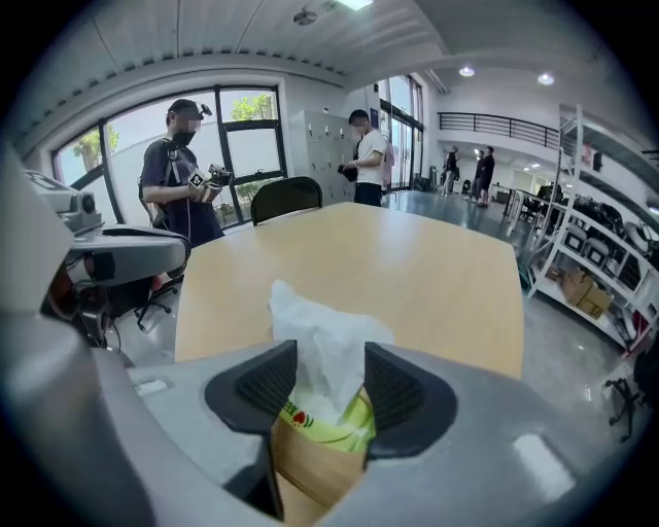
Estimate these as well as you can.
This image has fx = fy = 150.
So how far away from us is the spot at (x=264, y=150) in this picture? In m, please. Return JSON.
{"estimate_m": 1.926}
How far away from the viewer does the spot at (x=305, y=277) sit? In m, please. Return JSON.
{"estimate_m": 0.358}
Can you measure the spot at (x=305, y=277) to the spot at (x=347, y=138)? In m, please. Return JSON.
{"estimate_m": 2.539}
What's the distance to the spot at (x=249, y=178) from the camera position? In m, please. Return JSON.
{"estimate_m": 1.974}
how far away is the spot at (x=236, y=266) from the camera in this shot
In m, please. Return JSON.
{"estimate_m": 0.423}
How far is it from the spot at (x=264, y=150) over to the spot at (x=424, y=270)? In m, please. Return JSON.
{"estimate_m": 2.657}
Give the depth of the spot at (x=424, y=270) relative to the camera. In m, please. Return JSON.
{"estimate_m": 0.344}
